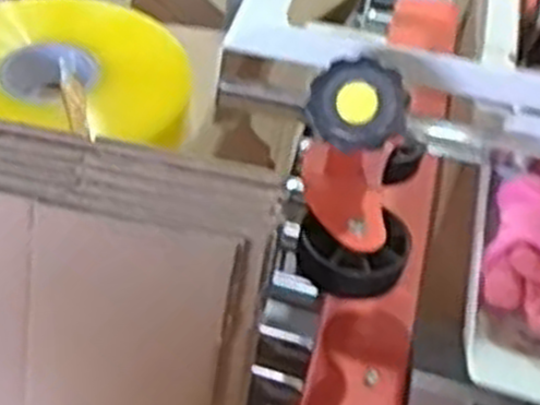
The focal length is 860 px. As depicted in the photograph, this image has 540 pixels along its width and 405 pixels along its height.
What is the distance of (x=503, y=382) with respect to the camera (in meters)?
0.572

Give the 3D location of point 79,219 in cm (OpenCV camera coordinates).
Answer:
(-13.0, 1.2, 57.4)

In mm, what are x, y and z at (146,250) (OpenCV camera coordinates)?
(-83, 32, 575)

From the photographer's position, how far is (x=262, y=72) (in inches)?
31.53

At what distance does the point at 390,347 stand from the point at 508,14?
1.004ft

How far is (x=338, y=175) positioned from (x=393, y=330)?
18.5 centimetres

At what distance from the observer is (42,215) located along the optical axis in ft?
1.875

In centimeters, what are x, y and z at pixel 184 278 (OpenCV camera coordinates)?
(-5.8, 5.1, 57.9)

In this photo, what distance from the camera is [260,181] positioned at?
605 mm

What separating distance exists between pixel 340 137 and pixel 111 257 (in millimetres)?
183

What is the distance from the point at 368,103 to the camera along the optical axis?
2.112 feet

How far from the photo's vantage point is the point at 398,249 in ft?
2.251

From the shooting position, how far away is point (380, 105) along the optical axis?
0.631m

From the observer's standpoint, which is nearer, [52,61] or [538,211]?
[538,211]

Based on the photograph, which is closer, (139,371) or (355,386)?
(139,371)

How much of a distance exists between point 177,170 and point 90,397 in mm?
202

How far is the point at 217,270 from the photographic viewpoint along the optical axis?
57.2cm

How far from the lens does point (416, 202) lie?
96.0 centimetres

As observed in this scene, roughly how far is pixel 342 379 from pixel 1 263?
1.102 ft

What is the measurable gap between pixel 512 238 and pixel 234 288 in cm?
18.9
